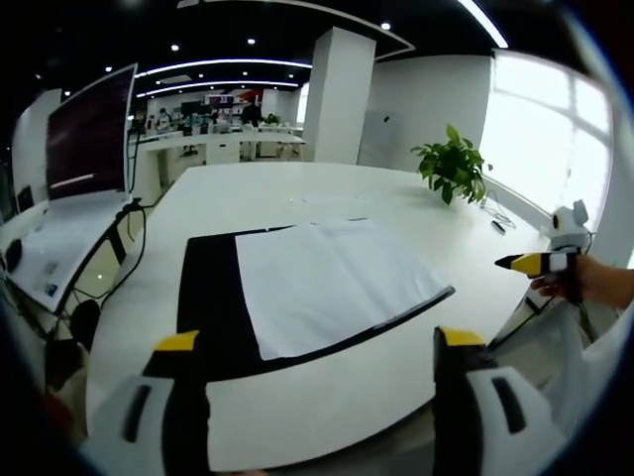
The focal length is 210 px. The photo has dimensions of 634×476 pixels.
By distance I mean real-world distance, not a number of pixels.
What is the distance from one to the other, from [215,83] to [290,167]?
6.48 meters

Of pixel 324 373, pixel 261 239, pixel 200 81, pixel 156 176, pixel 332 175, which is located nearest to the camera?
pixel 324 373

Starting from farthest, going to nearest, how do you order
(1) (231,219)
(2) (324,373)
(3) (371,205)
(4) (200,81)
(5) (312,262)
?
(4) (200,81) > (3) (371,205) > (1) (231,219) > (5) (312,262) > (2) (324,373)

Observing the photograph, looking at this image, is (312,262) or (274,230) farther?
(274,230)

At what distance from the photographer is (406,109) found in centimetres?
270.4

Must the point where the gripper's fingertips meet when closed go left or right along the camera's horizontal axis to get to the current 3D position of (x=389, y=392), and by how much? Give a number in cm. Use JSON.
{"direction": "right", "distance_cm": 8.2}

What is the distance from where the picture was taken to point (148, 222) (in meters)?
0.44

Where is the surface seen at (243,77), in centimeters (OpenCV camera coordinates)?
(-239.8, -503.8, 481.0)

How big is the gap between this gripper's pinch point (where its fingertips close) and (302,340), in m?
0.15

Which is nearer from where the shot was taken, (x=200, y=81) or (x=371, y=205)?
(x=371, y=205)

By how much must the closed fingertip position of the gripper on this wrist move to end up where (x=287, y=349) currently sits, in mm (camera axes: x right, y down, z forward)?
(-43, 81, 118)

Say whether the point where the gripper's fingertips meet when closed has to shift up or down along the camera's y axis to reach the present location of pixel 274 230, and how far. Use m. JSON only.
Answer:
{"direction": "up", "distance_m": 0.076}

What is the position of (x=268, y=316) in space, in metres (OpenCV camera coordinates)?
(-0.071, 0.111, 0.273)

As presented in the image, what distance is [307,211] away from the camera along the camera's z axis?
58.2 centimetres

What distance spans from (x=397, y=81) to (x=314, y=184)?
350.1 centimetres

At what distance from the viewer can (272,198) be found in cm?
63.7

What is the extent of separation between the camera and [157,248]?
0.35 meters

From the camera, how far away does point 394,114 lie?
2952 millimetres

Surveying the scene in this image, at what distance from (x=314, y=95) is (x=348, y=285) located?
314.8 centimetres

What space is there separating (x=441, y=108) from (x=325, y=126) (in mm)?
1726

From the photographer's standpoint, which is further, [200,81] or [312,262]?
[200,81]

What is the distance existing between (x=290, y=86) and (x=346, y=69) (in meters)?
4.68

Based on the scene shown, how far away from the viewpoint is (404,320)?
0.29 m

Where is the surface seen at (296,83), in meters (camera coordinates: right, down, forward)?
(-0.762, -5.183, 5.599)

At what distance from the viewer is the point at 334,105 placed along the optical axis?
8.248 ft

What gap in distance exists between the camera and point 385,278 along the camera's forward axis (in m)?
0.36

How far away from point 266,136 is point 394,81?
8.269 feet
